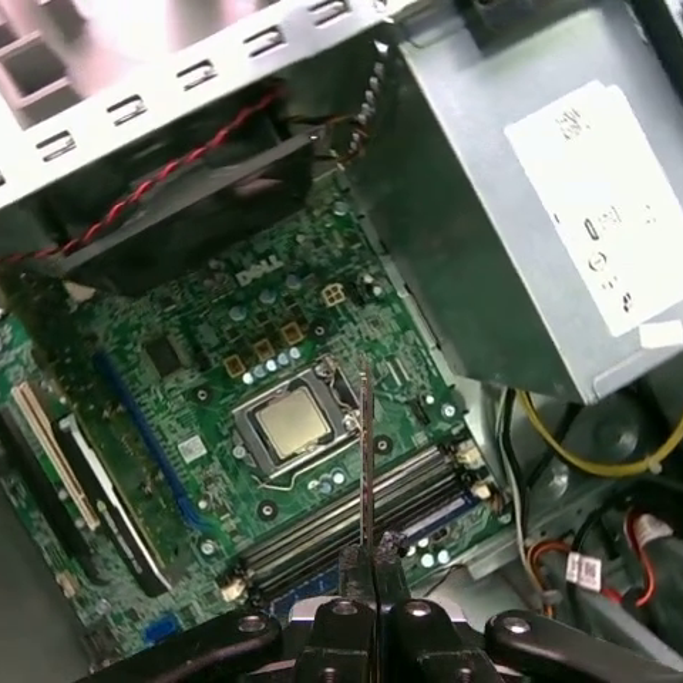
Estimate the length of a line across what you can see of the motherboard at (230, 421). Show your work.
Real size ≈ 24.9 cm
Edges: (5, 487), (435, 362)
Size in pixels = √((435 − 5)² + (487 − 362)²) = 448 px
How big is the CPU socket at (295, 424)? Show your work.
Real size ≈ 6.6 cm
Edges: (248, 449), (353, 394)
Size in pixels = √((353 − 248)² + (449 − 394)²) = 119 px
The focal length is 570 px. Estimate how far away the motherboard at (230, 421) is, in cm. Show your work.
Depth = focal length × real size ÷ size in pixels = 570 × 24.9 ÷ 448 = 31.7 cm
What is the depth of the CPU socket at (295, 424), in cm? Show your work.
Depth = focal length × real size ÷ size in pixels = 570 × 6.6 ÷ 119 = 31.6 cm
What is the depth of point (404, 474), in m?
0.321
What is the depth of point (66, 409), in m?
0.311
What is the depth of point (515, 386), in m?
0.246
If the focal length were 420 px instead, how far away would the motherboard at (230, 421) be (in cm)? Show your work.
Depth = focal length × real size ÷ size in pixels = 420 × 24.9 ÷ 448 = 23.3 cm
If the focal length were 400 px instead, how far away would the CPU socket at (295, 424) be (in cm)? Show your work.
Depth = focal length × real size ÷ size in pixels = 400 × 6.6 ÷ 119 = 22.2 cm
